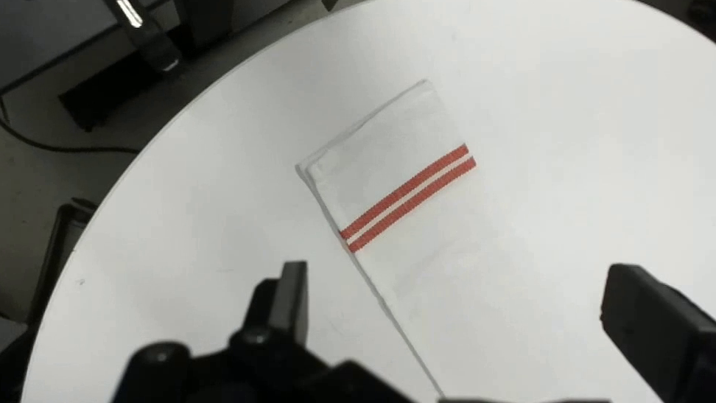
Compute the depth of the towel @ column 403, row 198 in camera coordinates.
1. 106.0 cm 2. 52.0 cm 3. 216.1 cm 4. 25.5 cm
Answer: 2.
Q: distance between the point at column 579, row 92 and the towel @ column 403, row 198?
1. 21.8 cm 2. 11.0 cm
Answer: 1.
Check: the point at column 530, row 2 nearer than 22 cm to camera?
1. No 2. Yes
Answer: 1.
Guess how far the point at column 697, row 205 is from the lens.
1. 59.8 cm 2. 129.2 cm
Answer: 1.
Depth to the point at column 149, row 137, please.
1. 68.4 cm 2. 48.6 cm 3. 135.7 cm 4. 96.3 cm
Answer: 3.
